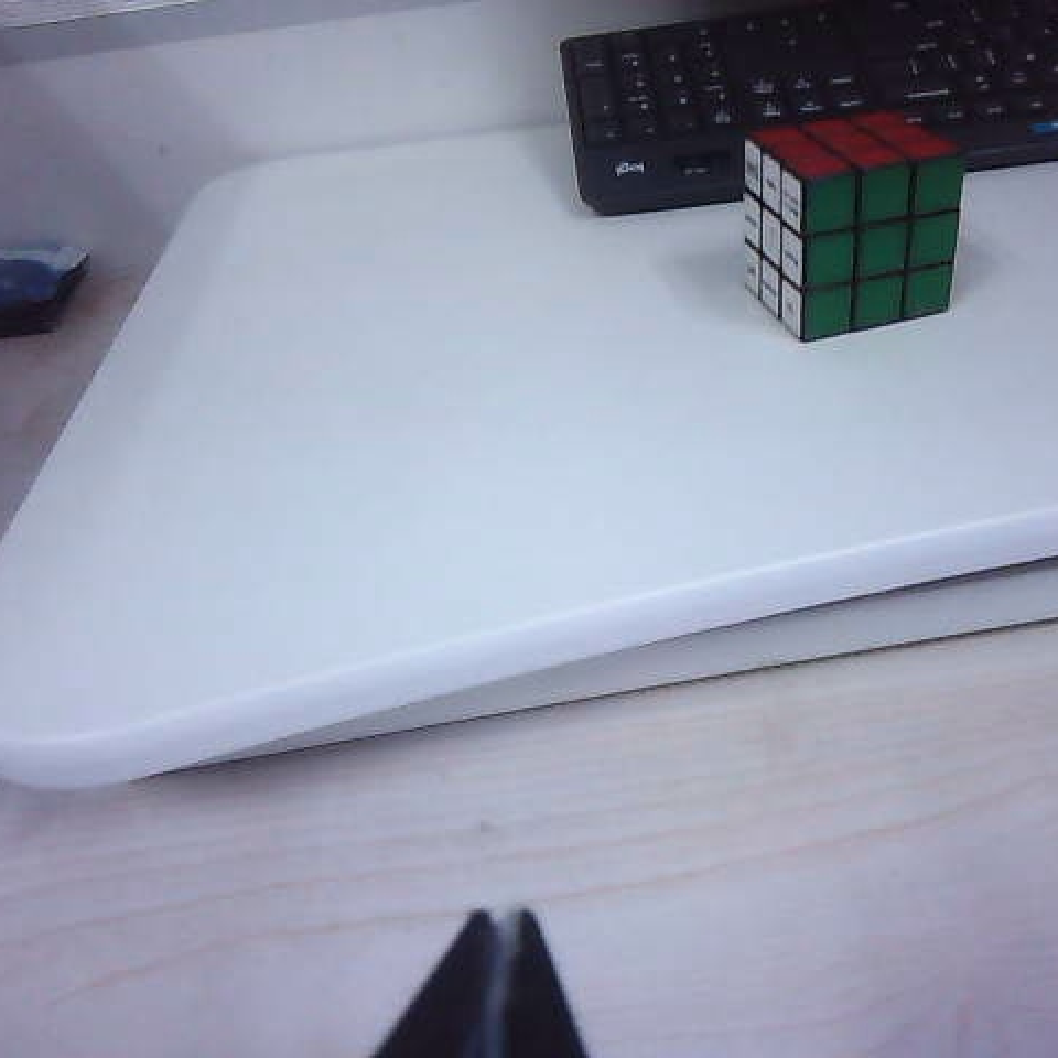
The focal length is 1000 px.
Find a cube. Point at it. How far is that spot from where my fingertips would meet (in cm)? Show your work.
Where the fingertips would meet: pixel (506, 932), depth ~ 9.5 cm
Cube: pixel (847, 199), depth ~ 33.0 cm
Forward = object depth - fingertip depth = 33.0 - 9.5 = 23.5 cm
Right of the fingertips ~ 8.9 cm
Down from the fingertips ~ -14.7 cm
Total distance = sqrt(forward**2 + right**2 + down**2) = sqrt(23.5**2 + 8.9**2 + (-14.7)**2) = 29.1 cm
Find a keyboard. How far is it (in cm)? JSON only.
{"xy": [1019, 78], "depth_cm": 48.1}
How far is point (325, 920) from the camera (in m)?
0.256
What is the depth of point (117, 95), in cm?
58.4
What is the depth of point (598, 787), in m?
0.280
